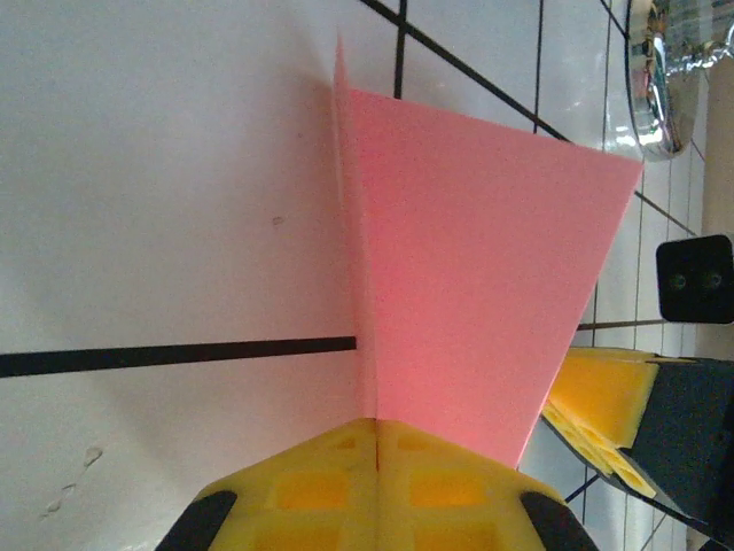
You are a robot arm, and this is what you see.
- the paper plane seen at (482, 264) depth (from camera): 0.127 metres
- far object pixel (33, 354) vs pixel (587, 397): pixel (587, 397)
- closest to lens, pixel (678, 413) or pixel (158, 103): pixel (158, 103)
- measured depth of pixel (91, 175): 0.082 metres
